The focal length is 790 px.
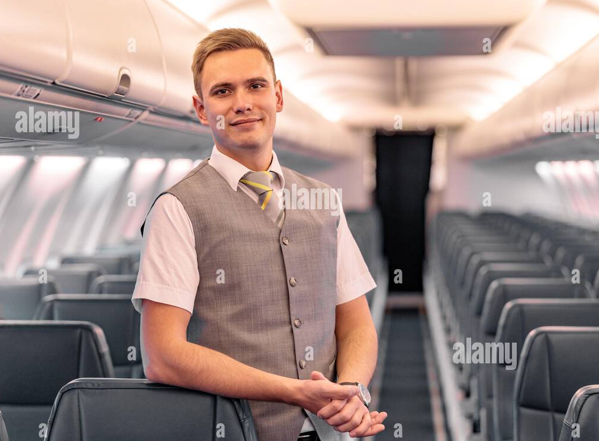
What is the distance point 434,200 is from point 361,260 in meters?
18.4

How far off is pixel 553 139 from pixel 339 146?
697cm

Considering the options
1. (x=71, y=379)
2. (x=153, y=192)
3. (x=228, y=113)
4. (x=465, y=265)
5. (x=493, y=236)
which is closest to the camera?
(x=228, y=113)

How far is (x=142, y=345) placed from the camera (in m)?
2.00

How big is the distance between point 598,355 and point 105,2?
2.58m

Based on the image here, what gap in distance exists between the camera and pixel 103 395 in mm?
2048

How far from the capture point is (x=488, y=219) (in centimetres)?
1526

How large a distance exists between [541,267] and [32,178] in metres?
5.29

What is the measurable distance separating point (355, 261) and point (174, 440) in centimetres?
74

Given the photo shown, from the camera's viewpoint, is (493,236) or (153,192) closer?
(493,236)

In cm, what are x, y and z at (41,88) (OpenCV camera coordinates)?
(-100, -51, 305)

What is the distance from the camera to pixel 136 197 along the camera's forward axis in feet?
38.2

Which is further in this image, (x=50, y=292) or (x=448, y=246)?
(x=448, y=246)

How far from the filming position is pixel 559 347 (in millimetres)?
3212

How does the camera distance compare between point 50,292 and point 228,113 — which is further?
point 50,292

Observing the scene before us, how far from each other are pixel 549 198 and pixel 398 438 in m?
14.8

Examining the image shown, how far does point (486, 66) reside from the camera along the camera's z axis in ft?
33.1

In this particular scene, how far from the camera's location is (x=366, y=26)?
20.2ft

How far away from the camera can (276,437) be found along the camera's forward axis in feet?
7.01

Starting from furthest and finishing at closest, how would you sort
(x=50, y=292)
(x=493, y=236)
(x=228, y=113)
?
(x=493, y=236) → (x=50, y=292) → (x=228, y=113)

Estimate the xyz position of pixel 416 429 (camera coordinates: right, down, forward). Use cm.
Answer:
(118, 209, 783)

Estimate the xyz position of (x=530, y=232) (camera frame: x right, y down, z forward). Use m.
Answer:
(3.32, 0.17, 11.24)

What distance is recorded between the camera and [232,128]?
2085mm
